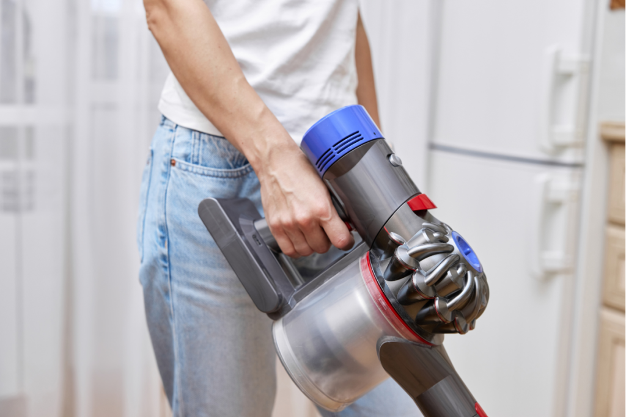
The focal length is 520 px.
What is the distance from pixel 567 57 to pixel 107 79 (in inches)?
44.7

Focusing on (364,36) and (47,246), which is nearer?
(364,36)

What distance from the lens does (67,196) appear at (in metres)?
1.44

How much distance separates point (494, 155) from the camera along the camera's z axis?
133 centimetres

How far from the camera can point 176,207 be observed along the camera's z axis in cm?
63

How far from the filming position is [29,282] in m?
1.41

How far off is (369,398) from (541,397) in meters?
0.75

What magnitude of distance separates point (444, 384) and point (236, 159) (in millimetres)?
339

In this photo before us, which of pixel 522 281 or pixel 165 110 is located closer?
pixel 165 110

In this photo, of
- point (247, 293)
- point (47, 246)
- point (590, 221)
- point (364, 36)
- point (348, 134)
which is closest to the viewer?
point (348, 134)

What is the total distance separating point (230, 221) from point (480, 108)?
1002 mm

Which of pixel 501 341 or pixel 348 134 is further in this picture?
pixel 501 341

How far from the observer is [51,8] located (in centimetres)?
132

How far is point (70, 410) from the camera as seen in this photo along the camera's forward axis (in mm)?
1521

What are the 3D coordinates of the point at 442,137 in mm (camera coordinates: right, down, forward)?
(395, -216, 1593)

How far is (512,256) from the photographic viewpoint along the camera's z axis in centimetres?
130

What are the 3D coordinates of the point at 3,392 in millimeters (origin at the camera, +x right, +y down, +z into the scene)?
(-857, 512, 1452)

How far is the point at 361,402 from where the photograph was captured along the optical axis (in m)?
0.68

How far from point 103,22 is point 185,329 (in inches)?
41.3

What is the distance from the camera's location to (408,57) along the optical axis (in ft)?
5.29

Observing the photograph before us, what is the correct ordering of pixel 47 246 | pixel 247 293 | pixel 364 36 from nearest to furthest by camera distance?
pixel 247 293, pixel 364 36, pixel 47 246

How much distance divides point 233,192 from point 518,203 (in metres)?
0.87

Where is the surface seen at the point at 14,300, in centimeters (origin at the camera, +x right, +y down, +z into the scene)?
(-81, 25, 141)
